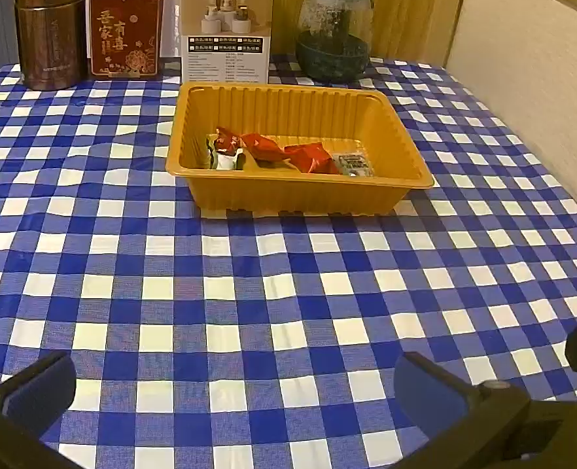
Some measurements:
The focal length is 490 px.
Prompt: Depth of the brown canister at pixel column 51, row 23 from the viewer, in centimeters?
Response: 60.5

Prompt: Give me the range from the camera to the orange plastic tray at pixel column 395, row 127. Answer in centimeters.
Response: 57.2

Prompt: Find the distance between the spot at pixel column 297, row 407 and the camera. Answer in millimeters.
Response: 351

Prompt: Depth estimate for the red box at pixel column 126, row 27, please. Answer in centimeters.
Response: 65.7

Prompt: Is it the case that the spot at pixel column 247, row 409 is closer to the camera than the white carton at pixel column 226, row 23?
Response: Yes

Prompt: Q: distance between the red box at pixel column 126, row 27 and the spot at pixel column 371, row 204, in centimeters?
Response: 45.1

